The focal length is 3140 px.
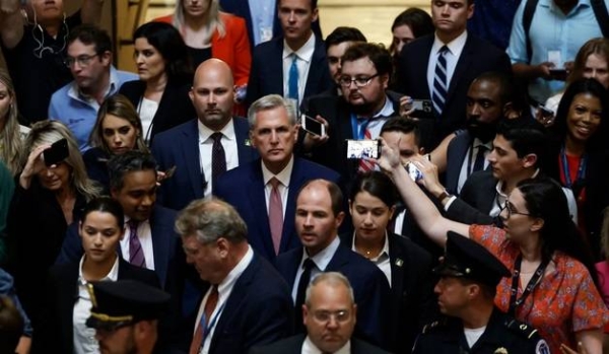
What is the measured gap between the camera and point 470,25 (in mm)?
23875

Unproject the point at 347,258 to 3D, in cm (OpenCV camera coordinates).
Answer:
(22, 41, 1594)

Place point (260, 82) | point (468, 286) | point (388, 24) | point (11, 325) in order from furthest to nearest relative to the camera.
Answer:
point (388, 24) → point (260, 82) → point (468, 286) → point (11, 325)

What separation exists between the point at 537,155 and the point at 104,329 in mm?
4953

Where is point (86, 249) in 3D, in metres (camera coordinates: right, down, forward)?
(-1.12, 0.37, 16.11)

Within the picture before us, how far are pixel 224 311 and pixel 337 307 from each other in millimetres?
983

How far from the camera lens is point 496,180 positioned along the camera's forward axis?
58.9 ft

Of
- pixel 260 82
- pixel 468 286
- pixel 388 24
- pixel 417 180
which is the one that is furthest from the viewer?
pixel 388 24

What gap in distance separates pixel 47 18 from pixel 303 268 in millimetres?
5558

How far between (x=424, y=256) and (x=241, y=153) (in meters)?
2.42

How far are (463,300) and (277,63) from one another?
6.60m

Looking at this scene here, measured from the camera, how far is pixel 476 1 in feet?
77.9

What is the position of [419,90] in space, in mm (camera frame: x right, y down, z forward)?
(765, -573, 20875)

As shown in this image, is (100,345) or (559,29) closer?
(100,345)

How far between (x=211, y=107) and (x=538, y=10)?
371 centimetres

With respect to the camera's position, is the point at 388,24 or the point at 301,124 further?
the point at 388,24

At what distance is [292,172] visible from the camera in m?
17.8

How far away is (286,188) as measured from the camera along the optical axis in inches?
700

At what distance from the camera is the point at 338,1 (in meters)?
26.7

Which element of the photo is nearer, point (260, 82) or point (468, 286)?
point (468, 286)

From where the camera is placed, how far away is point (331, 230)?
52.9 feet

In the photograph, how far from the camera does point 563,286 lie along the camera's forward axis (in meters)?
15.7

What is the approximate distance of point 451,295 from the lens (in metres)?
14.7
